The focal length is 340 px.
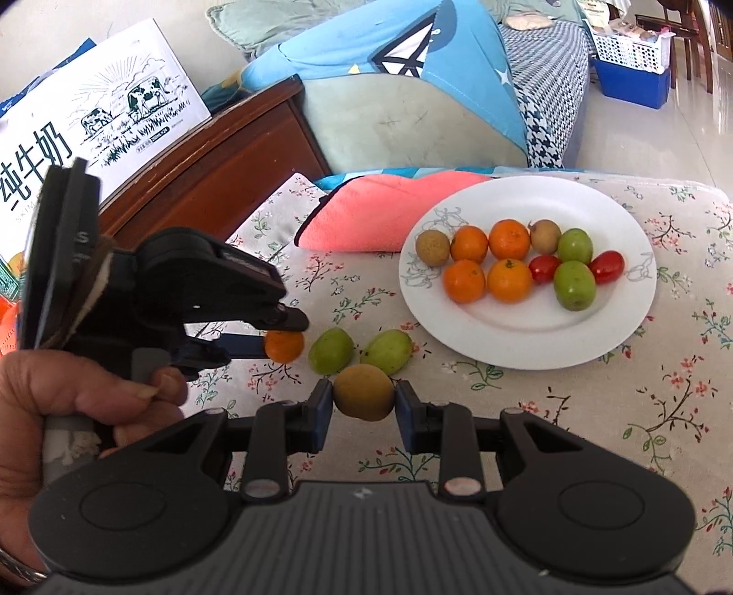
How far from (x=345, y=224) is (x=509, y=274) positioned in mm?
187

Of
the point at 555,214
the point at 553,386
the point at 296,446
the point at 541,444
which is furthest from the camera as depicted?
the point at 555,214

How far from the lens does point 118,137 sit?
0.310 m

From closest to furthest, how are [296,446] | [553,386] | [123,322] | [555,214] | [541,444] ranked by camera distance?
[541,444] < [296,446] < [123,322] < [553,386] < [555,214]

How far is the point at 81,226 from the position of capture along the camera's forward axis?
10.0cm

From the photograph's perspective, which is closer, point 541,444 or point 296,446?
point 541,444

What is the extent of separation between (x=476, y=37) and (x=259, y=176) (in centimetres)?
33.8

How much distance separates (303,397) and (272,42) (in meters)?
0.748

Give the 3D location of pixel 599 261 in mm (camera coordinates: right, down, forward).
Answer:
(164, -32, 192)

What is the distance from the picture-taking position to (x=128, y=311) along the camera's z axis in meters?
0.123

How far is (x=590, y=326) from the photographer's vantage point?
18.1cm

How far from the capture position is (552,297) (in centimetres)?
21.1

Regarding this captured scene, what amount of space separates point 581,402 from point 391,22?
0.419 metres

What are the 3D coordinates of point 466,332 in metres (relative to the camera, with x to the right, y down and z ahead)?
(0.068, 0.016, 0.213)

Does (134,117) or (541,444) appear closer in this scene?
(541,444)

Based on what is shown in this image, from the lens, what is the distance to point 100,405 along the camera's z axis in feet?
0.308

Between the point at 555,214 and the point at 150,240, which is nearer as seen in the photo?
the point at 150,240

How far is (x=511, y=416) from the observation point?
8.3cm

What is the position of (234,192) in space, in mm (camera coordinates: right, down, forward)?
(-170, -155, 416)

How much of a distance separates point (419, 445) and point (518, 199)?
265 mm

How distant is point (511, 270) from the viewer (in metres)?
0.209

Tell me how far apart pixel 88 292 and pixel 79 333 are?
23mm

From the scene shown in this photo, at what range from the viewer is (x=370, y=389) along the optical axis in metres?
0.128
